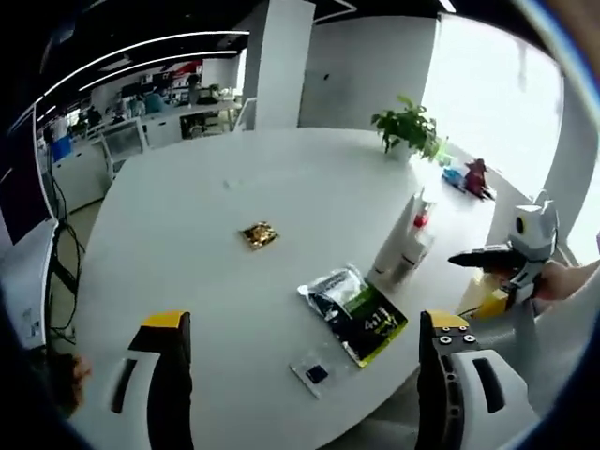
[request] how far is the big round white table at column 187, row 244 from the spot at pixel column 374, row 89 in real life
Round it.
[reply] ~297 centimeters
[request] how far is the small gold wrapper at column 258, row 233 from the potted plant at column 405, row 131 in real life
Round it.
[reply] ~87 centimeters
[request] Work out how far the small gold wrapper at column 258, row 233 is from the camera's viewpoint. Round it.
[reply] ~39 centimeters
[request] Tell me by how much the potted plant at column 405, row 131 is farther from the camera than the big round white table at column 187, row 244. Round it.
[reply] ~47 centimeters
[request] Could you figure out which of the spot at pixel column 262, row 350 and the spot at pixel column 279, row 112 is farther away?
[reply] the spot at pixel column 279, row 112
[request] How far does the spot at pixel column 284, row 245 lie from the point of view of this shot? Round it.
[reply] ~38 centimeters
